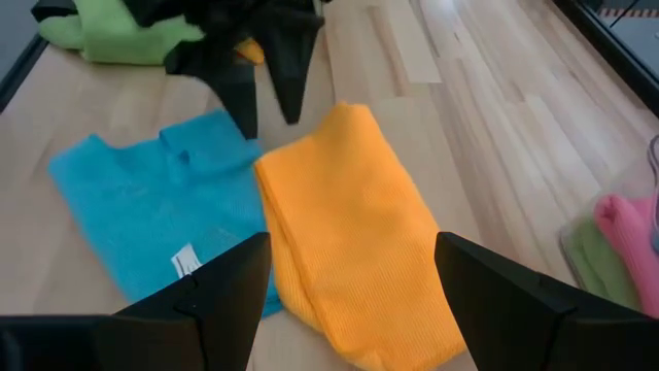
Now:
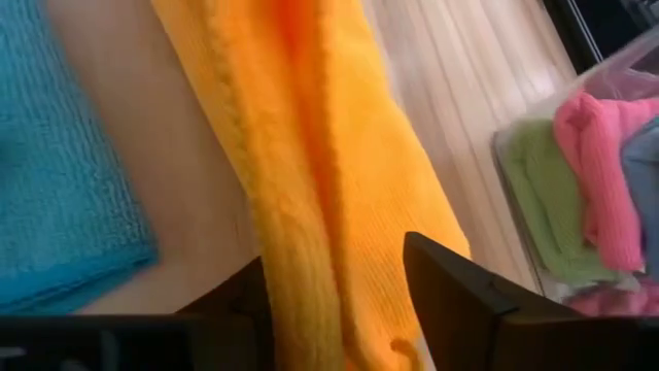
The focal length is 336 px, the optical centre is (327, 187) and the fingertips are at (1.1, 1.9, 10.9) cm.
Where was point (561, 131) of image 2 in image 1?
[600, 222]
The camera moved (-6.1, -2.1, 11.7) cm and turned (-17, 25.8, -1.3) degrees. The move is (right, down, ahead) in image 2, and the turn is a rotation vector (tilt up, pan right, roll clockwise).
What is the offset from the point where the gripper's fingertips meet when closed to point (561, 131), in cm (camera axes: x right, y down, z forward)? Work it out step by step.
Match in image 1: (600, 222)
Lens distortion: small
With the camera's turn undone = (600, 222) rotated by (17, -25.8, 1.3) degrees = (408, 126)
Disparity in x = 408 − 561 = -153 px
Pixels from centre = 408 − 327 = 81 px
Depth = (focal length × move right − pixels from centre × move ahead) ÷ disparity = (336 × (-6.1) − 81 × 11.7) ÷ (-153) = (-2049.6 − 947.7) ÷ (-153) = -2997.3 ÷ (-153) = 19.6 cm
Right of the camera ≈ 13.8 cm
Down from the camera ≈ -3.3 cm
From the fingertips = (right, down, depth) − fingertips = (13.8, -3.3, 19.6) − (1.1, 1.9, 10.9) = (12.7, -5.2, 8.7) cm
Would the fingertips close on that exact spot? no
